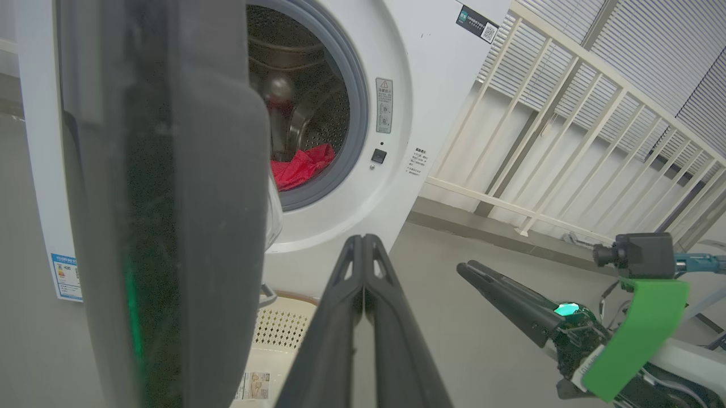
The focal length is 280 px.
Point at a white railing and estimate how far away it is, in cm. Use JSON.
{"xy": [598, 224], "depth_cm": 152.8}
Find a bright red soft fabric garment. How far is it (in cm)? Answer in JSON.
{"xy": [311, 160], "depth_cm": 52.2}
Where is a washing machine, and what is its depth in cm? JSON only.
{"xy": [364, 66], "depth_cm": 38.9}
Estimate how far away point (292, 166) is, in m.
0.522
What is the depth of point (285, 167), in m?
0.530
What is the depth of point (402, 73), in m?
0.397
